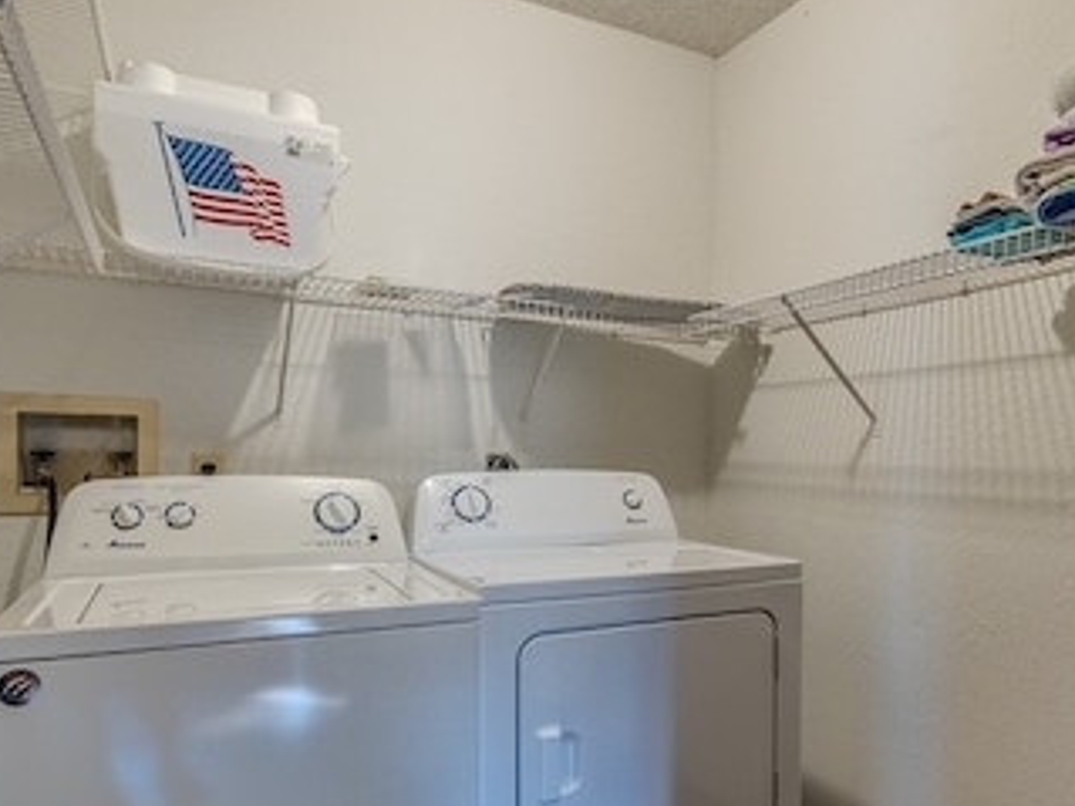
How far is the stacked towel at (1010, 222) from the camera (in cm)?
145.5
